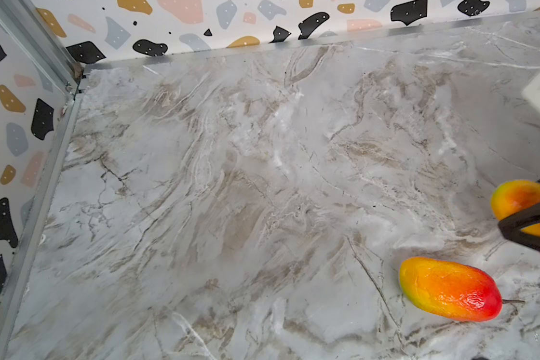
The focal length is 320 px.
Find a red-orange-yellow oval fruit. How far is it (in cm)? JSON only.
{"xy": [452, 289], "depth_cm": 26.1}
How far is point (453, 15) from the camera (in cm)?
50.9
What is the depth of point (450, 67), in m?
0.437
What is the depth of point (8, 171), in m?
0.396
